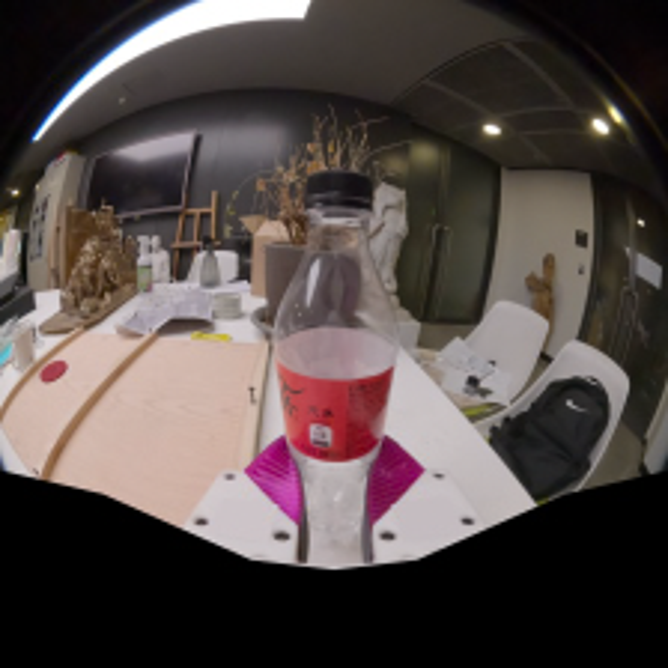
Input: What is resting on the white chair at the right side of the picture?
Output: A black backpack
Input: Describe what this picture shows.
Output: A gripper holds a clear plastic bottle with a red label and black cap above a white table, in a room with sculptures, a potted plant, chairs and a wall-mounted screen.
Input: how far away is the pale table at pixel (135, 418) from the camera in this shot
Output: Its depth is about 0.25 m.
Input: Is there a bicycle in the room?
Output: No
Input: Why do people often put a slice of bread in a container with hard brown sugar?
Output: The sugar absorbs moisture from the bread and becomes soft again.
